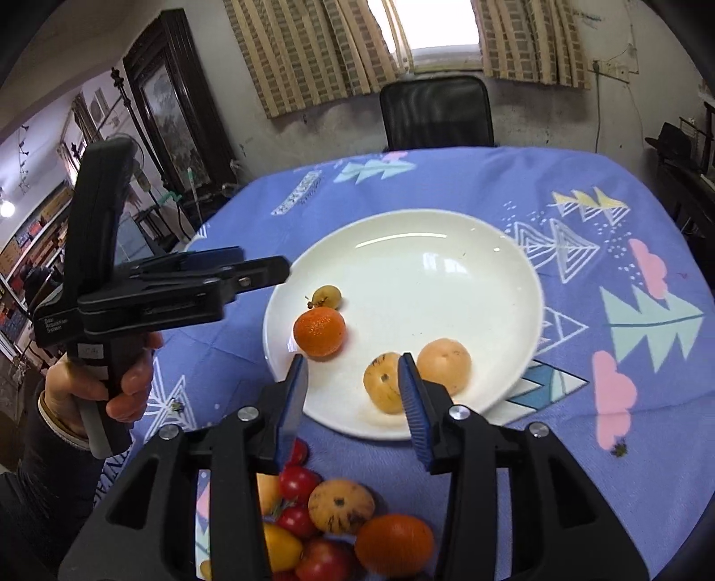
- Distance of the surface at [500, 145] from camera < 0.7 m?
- No
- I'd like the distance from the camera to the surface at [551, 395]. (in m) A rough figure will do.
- Approx. 0.16 m
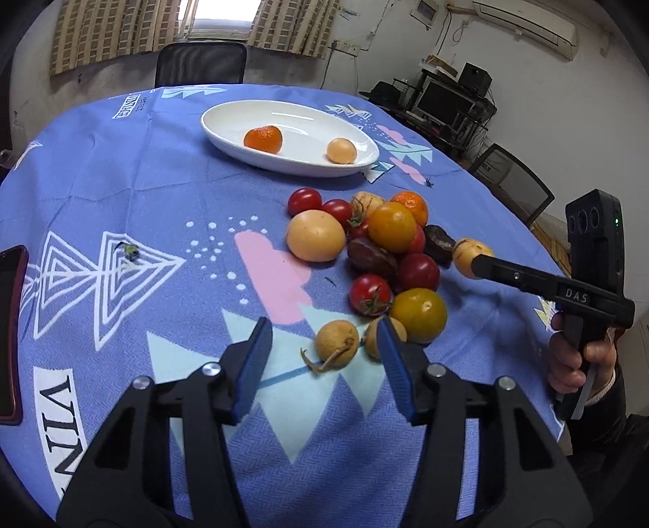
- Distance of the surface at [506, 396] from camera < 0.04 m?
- No
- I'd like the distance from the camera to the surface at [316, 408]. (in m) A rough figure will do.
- Approx. 0.12 m
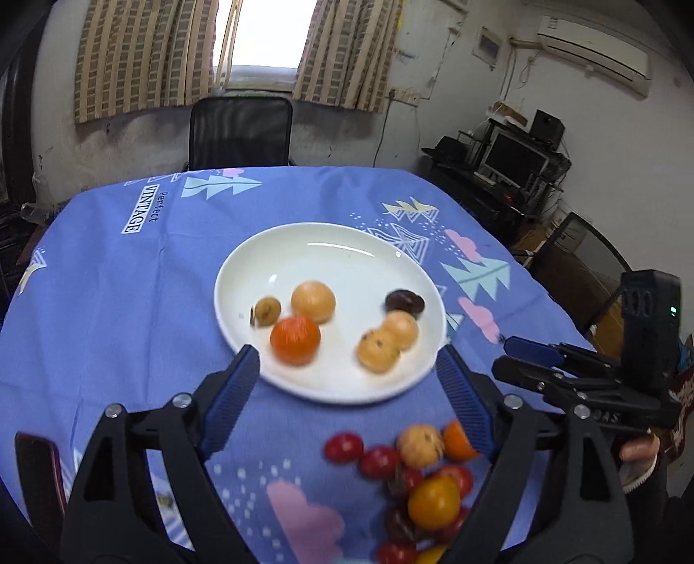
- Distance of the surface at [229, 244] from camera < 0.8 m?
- Yes
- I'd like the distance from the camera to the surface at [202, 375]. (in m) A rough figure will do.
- Approx. 0.21 m
